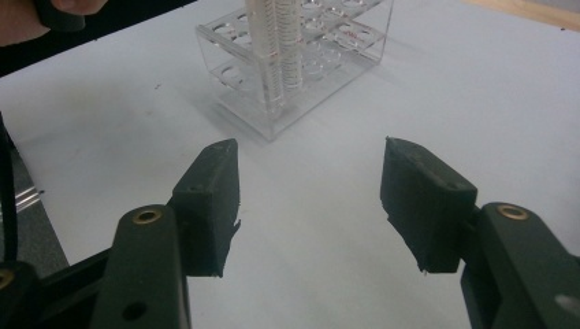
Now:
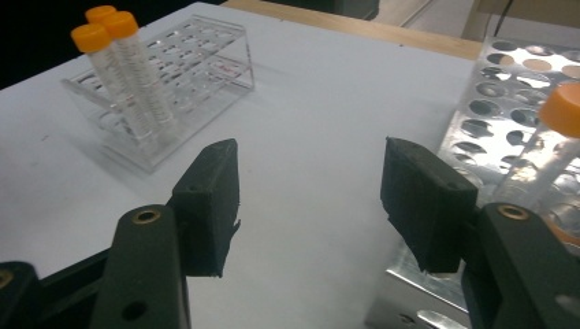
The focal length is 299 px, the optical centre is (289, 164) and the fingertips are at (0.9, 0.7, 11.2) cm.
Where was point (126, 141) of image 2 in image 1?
[246, 103]
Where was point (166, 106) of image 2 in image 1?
[299, 69]
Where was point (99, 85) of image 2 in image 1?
[234, 36]
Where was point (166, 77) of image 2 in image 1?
[308, 36]
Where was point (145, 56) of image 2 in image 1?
[297, 8]
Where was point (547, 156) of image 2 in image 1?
out of view
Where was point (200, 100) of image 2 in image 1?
[332, 68]
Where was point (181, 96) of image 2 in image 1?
[308, 60]
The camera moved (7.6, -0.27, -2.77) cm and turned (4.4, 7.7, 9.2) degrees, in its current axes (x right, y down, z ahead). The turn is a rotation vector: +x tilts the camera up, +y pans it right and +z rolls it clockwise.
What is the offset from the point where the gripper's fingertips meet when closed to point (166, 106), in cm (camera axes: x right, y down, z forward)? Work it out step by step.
Match in image 1: (299, 69)
Lens distortion: small
Corrected for the turn = (299, 69) rotated by (-4.4, -7.7, -9.2) degrees = (246, 96)
Parallax in x = 246 - 166 = 80 px
Pixels from centre = 246 - 289 = -43 px
Depth = (focal length * move right - pixels from centre * move ahead) / parallax = (299 * 7.6 - (-43) * (-2.77)) / 80 = (2272.4 - 119.11) / 80 = 2153.29 / 80 = 26.9 cm
Right of the camera ≈ -11.2 cm
Down from the camera ≈ -5.3 cm
Offset = (right, down, depth) - fingertips = (-11.2, -5.3, 26.9) - (0.9, 0.7, 11.2) = (-12.1, -6.0, 15.7) cm
If I closed now, would that point be between the fingertips? no
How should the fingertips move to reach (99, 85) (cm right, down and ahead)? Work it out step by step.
Match in image 1: (234, 36)
Lens distortion: small
Corrected for the turn = (234, 36) rotated by (-4.4, -7.7, -9.2) degrees = (175, 72)
Parallax in x = 175 - 99 = 76 px
Pixels from centre = 175 - 289 = -114 px
Depth = (focal length * move right - pixels from centre * move ahead) / parallax = (299 * 7.6 - (-114) * (-2.77)) / 76 = (2272.4 - 315.78) / 76 = 1956.62 / 76 = 25.7 cm
Right of the camera ≈ -16.6 cm
Down from the camera ≈ -6.8 cm
Offset = (right, down, depth) - fingertips = (-16.6, -6.8, 25.7) - (0.9, 0.7, 11.2) = (-17.5, -7.5, 14.5) cm
If I closed now, would that point be between the fingertips? no
